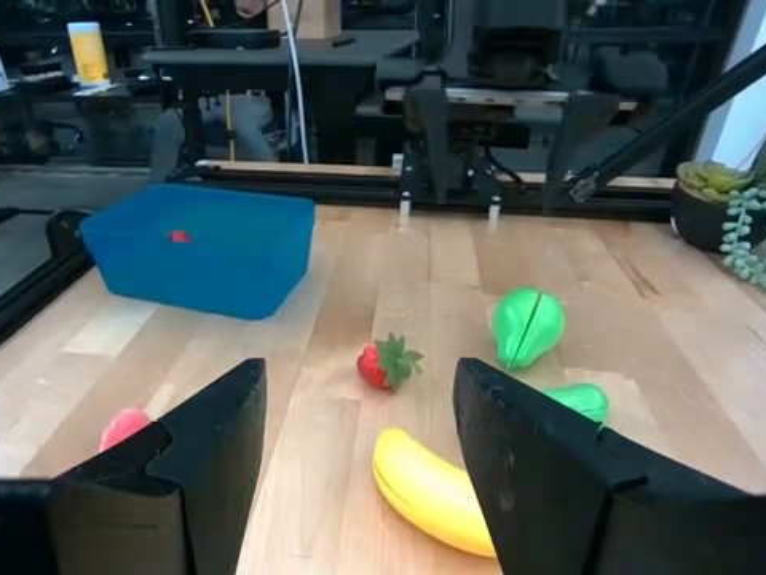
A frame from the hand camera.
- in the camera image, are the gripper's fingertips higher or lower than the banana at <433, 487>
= higher
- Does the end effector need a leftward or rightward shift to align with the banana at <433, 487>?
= right
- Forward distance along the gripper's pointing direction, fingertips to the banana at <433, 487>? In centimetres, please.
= 10.8
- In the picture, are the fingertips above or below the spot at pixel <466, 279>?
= below
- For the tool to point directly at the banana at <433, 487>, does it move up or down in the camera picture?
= down
